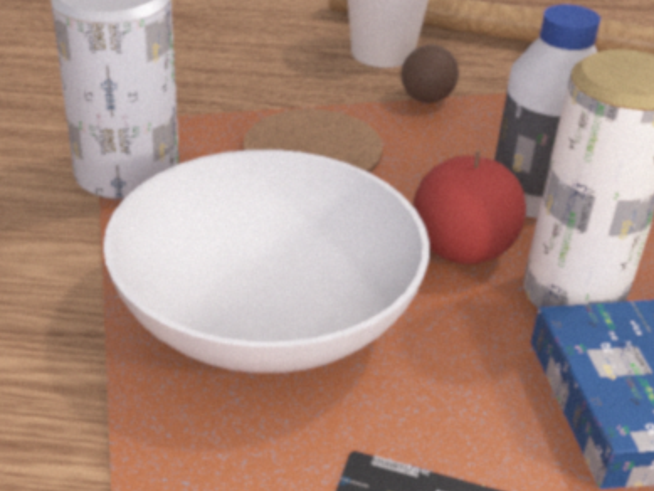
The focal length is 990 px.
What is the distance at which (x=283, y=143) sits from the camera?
0.648m

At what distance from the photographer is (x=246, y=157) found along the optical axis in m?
0.553

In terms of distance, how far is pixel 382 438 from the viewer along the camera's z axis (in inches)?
17.98

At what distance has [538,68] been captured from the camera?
0.557 metres

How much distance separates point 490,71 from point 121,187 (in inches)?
12.22

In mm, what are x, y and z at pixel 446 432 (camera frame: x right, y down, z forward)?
(55, 87, 462)

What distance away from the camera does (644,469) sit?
0.436 metres

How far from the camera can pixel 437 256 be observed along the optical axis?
56.7 cm

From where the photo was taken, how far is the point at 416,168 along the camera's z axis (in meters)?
0.639

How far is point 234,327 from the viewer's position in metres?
0.505

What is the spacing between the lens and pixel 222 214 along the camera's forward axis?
0.555 m

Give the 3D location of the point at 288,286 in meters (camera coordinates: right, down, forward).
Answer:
(-0.021, 0.022, 0.533)

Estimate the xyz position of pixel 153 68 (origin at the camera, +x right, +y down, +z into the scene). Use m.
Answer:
(-0.097, -0.099, 0.550)
